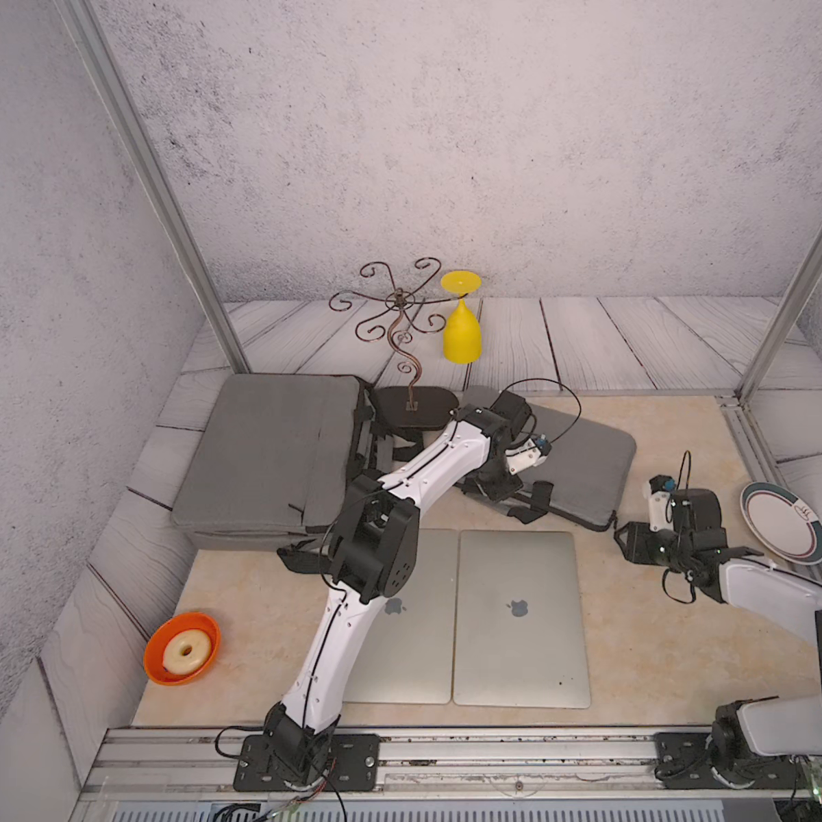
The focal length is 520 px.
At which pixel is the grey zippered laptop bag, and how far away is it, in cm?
(276, 459), 101.4 cm
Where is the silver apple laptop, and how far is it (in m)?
(394, 655), 1.088 m
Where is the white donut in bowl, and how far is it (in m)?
(185, 653), 0.817 m
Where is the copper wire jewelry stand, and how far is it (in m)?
(410, 406), 1.188 m
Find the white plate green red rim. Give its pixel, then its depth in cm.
(784, 523), 102.2 cm
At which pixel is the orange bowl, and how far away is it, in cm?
(154, 646), 81.2 cm
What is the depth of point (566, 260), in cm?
102.3
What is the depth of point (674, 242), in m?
0.99
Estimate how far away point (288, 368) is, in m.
1.22
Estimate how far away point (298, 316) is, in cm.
111.0
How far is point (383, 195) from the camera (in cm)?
92.6
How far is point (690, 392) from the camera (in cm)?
125.9
